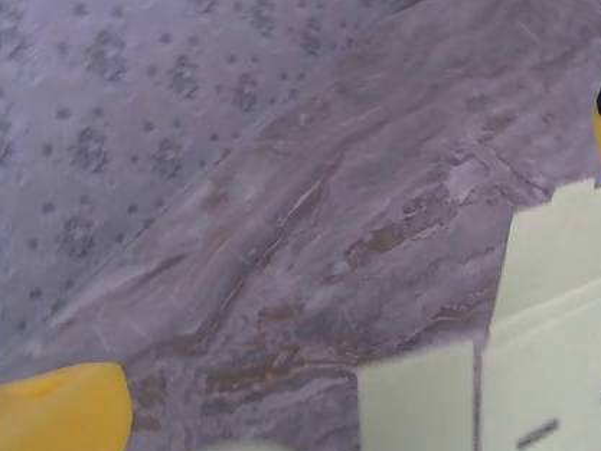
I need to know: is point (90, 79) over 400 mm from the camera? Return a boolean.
True

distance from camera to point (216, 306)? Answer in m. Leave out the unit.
0.516

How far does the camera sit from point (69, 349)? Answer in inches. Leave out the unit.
20.8

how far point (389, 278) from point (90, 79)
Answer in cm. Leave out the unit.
31.0

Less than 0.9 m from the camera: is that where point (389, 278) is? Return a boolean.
True

